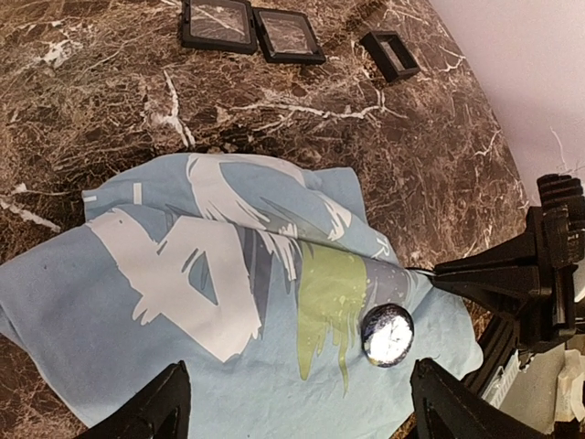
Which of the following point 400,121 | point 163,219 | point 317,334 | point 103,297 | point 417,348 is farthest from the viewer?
point 400,121

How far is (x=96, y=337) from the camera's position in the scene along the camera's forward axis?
0.403 feet

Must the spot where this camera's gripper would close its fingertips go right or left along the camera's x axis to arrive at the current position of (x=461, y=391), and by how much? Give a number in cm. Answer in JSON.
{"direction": "right", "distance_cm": 4.3}

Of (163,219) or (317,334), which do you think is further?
(317,334)

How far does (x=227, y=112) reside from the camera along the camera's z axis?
240 millimetres

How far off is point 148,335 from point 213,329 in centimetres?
3.4

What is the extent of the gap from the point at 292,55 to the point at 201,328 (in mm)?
253

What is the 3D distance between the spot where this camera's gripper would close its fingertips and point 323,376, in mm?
92

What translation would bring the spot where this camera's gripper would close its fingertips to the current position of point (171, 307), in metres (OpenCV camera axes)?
(-0.060, -0.009, 0.053)

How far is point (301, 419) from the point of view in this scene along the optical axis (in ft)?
0.520

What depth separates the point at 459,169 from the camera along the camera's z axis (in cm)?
39.9

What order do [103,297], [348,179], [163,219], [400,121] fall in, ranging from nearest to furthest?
[103,297] → [163,219] → [348,179] → [400,121]

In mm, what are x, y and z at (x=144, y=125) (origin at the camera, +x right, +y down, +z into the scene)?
(-102, -66, 205)

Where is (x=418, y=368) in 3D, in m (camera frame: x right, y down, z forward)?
(0.042, 0.048, 0.086)

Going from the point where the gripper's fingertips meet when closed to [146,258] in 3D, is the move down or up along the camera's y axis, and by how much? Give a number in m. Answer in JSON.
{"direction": "up", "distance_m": 0.034}

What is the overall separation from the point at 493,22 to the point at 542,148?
0.989 feet

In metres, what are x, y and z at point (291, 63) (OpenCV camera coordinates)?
(0.004, -0.151, 0.283)

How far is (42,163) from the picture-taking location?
0.164 meters

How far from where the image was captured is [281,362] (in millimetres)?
164

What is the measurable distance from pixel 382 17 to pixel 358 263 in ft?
1.350

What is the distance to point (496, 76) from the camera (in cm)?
53.7

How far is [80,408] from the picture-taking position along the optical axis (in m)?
0.114

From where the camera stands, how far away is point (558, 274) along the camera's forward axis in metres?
0.152

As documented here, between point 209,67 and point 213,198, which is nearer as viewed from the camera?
point 213,198

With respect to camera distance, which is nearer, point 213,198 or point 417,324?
point 213,198

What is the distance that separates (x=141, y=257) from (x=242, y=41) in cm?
21.9

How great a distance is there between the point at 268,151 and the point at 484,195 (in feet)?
1.218
